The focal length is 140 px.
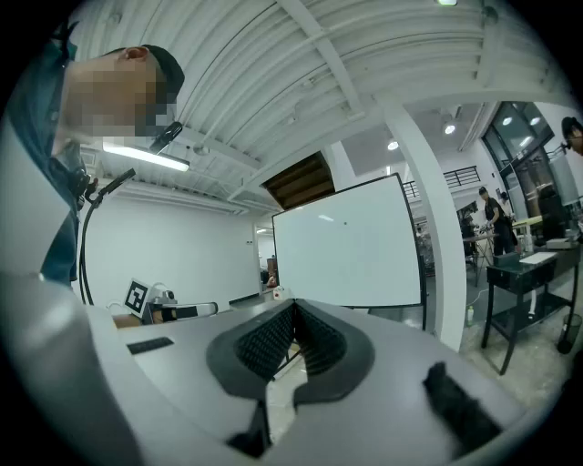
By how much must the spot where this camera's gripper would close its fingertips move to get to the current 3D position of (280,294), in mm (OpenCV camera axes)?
(-126, 529, 1119)

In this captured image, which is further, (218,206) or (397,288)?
(218,206)

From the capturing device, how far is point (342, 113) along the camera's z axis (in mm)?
1329

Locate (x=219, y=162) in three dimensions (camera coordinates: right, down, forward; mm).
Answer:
(-1214, -1137, 1921)

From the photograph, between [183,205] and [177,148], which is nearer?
[177,148]

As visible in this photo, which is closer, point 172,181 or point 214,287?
point 172,181

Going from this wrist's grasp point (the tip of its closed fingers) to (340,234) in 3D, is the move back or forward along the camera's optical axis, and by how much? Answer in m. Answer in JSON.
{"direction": "forward", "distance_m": 0.929}

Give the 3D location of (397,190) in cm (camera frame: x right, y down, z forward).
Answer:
(73.4, -29.9, 82.1)

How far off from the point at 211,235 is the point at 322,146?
9.470ft

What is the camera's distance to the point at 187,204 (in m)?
2.459

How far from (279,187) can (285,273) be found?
6.214ft

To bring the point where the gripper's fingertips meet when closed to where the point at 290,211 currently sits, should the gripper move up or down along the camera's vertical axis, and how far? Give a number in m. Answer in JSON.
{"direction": "up", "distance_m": 0.258}

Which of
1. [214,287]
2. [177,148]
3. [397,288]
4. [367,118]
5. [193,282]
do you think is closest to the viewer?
[397,288]

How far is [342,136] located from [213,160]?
6.272 ft

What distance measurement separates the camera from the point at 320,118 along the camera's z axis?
1.407 meters

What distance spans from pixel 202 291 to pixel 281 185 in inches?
108.91

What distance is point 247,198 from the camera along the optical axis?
10.404 ft

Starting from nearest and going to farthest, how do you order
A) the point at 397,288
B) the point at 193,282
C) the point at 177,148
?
the point at 397,288, the point at 177,148, the point at 193,282

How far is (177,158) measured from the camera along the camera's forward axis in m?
1.298

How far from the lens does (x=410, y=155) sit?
0.972m

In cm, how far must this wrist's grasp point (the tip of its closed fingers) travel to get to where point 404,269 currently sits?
100.4

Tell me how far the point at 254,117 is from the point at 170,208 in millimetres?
2379

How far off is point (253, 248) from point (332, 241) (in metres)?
3.208

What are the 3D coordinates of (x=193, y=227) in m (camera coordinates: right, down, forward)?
(-2.172, -0.121, 2.583)

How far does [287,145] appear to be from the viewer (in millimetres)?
1786

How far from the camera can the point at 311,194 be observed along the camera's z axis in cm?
243.3

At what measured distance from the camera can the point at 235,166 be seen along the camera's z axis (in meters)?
2.086
